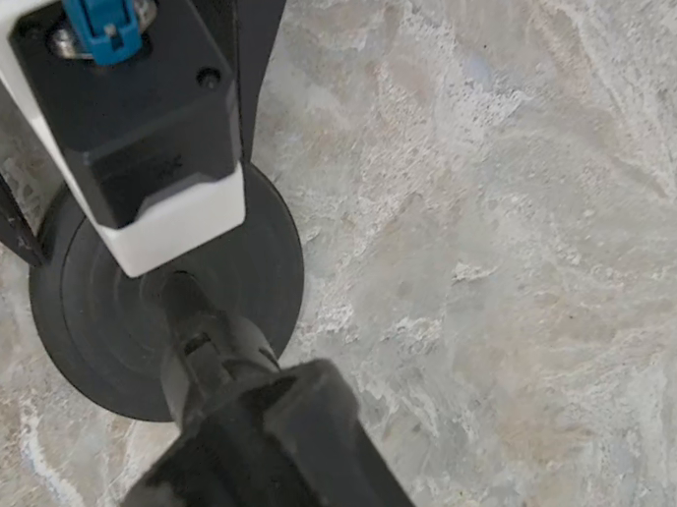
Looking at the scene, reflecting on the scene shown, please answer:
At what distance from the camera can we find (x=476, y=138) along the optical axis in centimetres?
33.1

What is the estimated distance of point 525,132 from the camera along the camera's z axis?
34.2 centimetres

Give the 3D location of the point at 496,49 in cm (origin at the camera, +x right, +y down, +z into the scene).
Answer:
(7.3, -8.8, 32.7)

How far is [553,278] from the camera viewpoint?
368 mm

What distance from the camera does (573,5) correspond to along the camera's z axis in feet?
1.116

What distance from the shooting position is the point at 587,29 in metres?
0.346

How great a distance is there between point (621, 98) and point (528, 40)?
6.6cm

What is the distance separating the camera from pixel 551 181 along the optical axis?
355 millimetres

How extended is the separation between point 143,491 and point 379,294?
0.780ft

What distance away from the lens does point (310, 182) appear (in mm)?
300

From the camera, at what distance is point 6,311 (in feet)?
0.837

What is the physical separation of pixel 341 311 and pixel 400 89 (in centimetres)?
9.9

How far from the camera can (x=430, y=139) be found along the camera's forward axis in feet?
1.053

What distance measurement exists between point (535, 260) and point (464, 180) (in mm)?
63

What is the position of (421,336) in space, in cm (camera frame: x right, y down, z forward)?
(4.0, 4.1, 33.9)

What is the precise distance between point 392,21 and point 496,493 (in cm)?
24.8

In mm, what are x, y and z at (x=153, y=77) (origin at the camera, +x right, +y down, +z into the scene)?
(-37, -32, 132)
